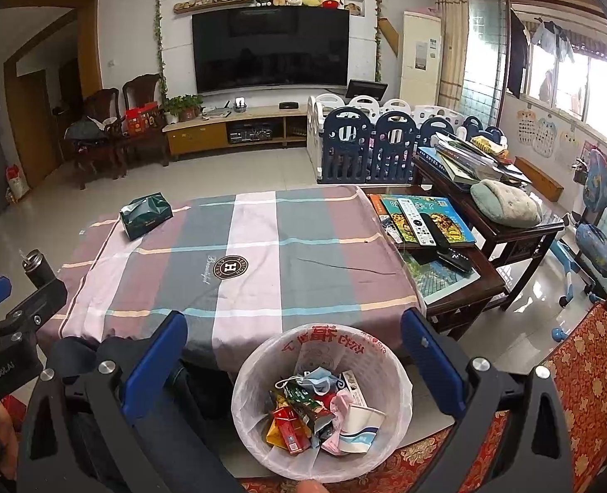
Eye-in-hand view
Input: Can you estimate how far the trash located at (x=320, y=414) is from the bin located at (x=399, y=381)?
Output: It comes to 14 centimeters.
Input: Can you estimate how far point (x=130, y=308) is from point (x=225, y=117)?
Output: It comes to 228 centimeters.
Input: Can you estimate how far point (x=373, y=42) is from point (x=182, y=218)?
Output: It comes to 295 centimeters.
